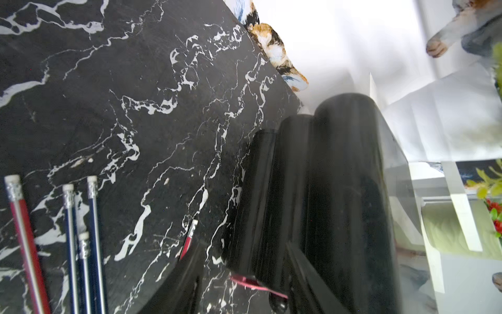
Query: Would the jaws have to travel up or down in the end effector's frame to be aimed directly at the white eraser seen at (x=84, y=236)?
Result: down
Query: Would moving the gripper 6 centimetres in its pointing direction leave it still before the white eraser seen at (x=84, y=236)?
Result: no
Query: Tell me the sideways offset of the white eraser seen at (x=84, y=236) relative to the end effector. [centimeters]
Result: left by 14.1 centimetres
